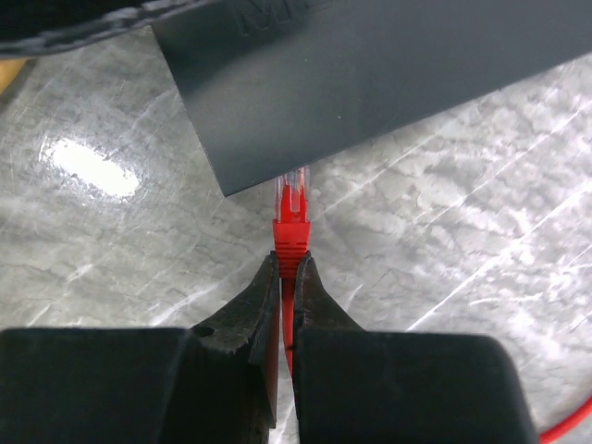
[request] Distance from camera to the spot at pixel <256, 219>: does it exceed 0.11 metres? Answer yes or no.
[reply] Yes.
